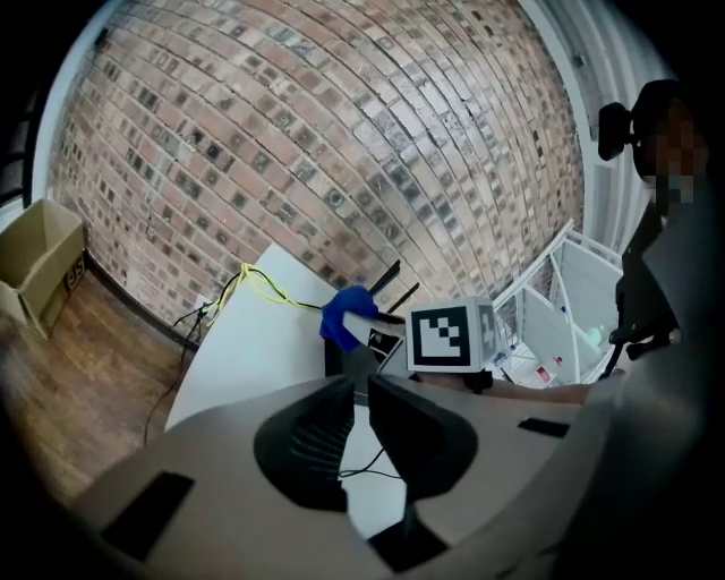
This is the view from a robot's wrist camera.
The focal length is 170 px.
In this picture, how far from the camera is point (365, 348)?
about 0.382m
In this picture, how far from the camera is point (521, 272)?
about 0.798m
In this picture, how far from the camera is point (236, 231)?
about 0.434m
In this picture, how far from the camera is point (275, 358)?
about 0.240m
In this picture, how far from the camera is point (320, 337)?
about 0.362m
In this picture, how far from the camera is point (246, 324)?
about 0.237m
